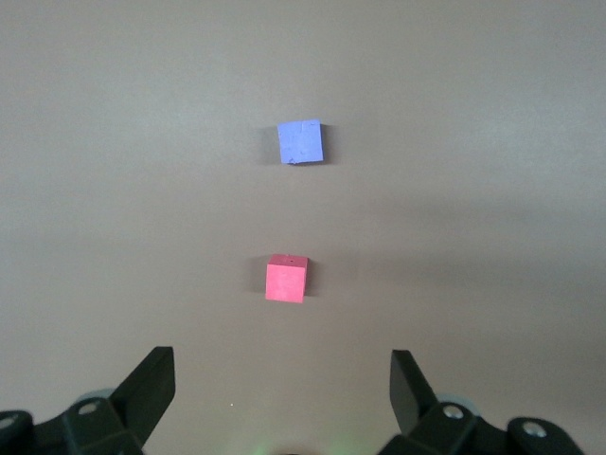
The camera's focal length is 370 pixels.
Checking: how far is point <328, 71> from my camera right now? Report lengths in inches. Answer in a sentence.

The estimated depth of point <328, 71> from the camera is 22.3 in.

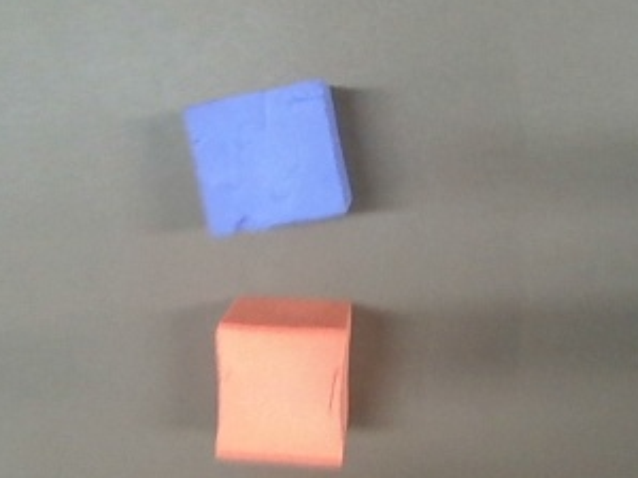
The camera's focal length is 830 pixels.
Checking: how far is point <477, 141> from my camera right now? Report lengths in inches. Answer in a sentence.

The estimated depth of point <477, 141> from the camera is 16.0 in.

